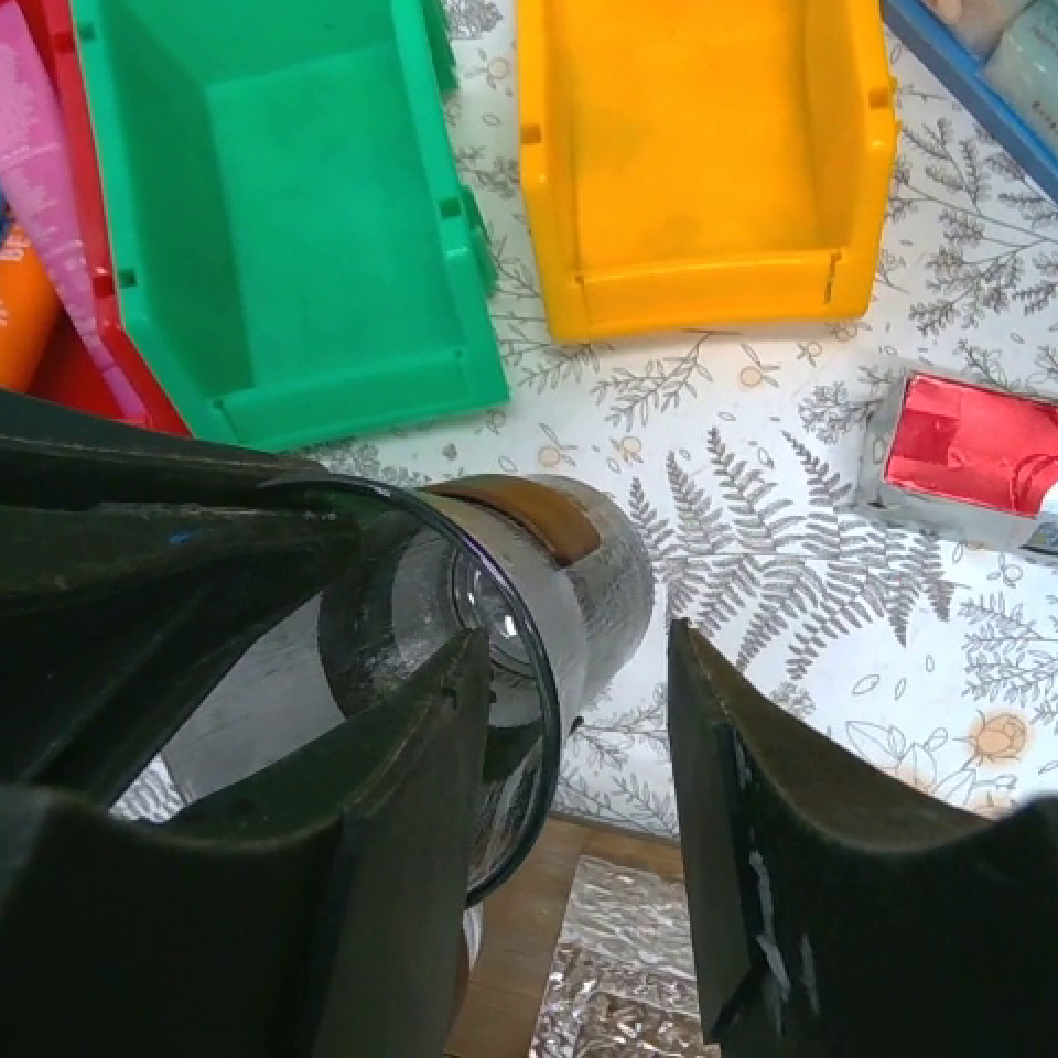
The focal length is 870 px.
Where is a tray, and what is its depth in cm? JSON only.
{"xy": [708, 148], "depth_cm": 35.5}
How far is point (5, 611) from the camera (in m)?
0.098
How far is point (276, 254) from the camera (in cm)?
36.6
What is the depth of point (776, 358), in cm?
35.2
